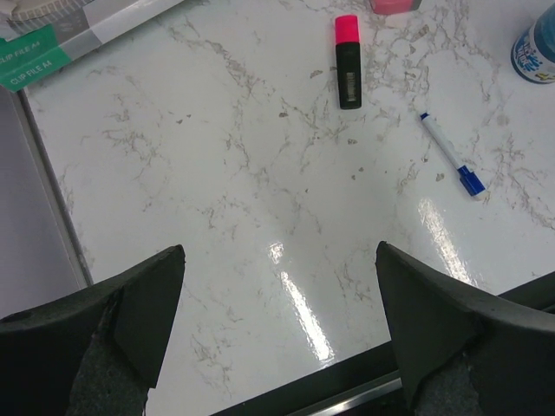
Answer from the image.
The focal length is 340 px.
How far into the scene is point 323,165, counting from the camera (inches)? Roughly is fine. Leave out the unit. 15
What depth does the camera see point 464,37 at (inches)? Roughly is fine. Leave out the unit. 15
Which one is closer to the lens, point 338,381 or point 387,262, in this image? point 387,262
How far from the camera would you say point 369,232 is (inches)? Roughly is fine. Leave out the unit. 15
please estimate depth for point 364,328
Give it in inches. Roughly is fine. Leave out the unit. 15
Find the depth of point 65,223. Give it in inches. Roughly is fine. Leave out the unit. 16
